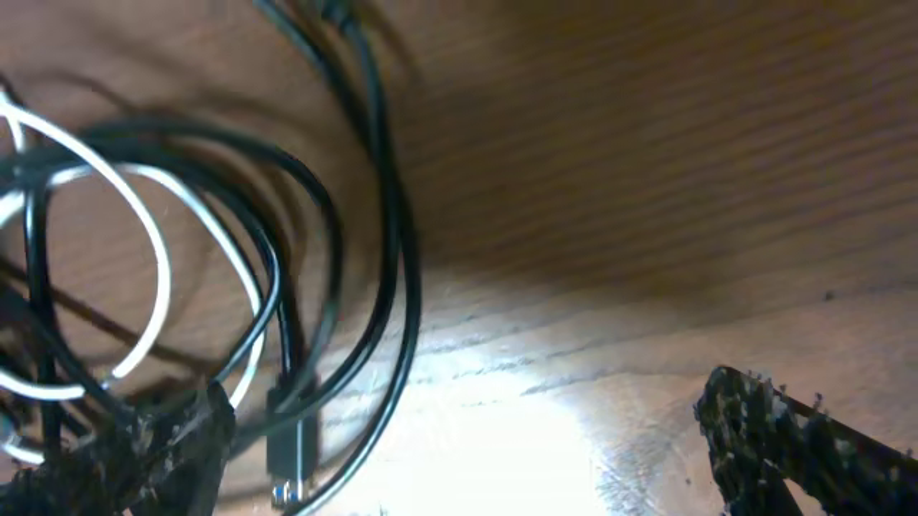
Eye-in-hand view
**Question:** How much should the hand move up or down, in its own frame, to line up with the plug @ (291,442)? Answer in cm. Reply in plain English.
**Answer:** In the tool frame, the plug @ (291,442)'s up/down displacement from the approach line is 4.8 cm down.

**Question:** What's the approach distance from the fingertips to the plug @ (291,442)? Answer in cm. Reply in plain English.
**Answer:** Looking down the gripper's axis, the fingertips are behind the plug @ (291,442) by 4.1 cm.

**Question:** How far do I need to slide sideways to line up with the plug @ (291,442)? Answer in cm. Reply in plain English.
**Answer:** Seen from the wrist camera, the plug @ (291,442) is offset from the fingertips by 5.4 cm to the left.

